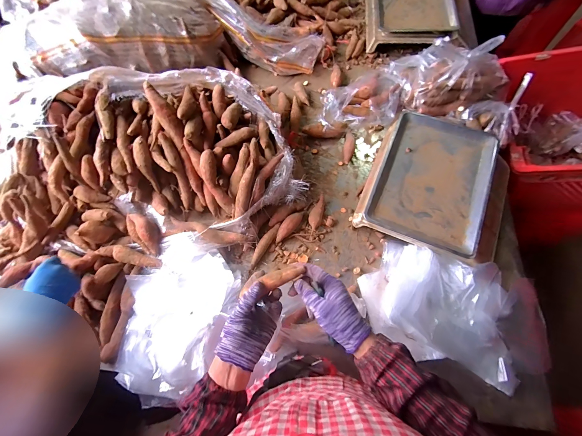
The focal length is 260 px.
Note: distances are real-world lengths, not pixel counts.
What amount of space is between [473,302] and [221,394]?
0.52 meters

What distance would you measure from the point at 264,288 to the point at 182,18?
77.8 centimetres

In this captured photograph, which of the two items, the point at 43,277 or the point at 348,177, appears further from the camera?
the point at 348,177

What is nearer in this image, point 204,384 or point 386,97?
point 204,384

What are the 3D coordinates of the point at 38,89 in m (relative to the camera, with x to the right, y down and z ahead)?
(-0.612, -0.313, 0.633)

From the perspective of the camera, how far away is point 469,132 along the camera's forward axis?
643mm

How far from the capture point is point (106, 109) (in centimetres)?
61.1

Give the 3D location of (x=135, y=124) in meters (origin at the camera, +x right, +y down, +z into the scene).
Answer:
(-0.374, -0.225, 0.630)

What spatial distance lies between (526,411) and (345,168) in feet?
2.17

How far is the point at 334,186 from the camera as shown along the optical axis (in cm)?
73.8

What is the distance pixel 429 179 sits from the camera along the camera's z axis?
0.62m

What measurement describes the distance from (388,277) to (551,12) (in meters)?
1.85

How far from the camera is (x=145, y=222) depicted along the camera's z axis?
2.143 feet

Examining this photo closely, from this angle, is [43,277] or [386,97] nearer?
[43,277]

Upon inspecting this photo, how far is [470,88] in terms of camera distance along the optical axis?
645 millimetres

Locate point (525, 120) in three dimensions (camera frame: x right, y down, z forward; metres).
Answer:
(0.803, -0.335, 0.895)

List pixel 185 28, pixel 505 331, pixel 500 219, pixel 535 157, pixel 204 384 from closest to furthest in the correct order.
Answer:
pixel 204 384, pixel 505 331, pixel 500 219, pixel 185 28, pixel 535 157

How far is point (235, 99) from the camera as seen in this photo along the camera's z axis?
0.64 m

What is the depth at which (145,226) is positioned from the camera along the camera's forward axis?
0.65m

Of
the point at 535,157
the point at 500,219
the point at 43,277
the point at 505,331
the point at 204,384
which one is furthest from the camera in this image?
the point at 535,157

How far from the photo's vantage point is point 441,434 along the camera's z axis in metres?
0.30

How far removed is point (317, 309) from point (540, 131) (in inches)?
41.50

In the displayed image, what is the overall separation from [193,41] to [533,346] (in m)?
1.15
